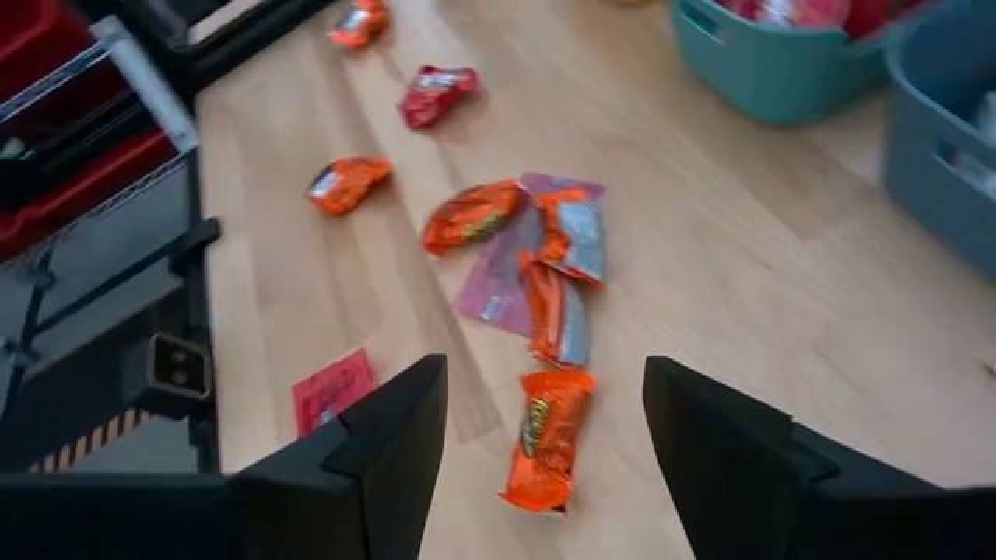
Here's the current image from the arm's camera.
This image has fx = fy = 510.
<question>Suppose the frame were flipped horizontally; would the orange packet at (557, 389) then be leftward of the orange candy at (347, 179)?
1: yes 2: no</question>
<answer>1</answer>
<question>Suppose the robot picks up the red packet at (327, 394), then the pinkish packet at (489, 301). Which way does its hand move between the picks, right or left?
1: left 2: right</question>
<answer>2</answer>
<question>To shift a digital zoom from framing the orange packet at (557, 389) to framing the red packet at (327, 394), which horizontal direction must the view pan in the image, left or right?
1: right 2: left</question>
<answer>2</answer>
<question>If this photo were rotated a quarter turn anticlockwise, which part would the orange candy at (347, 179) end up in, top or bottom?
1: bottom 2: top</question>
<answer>1</answer>
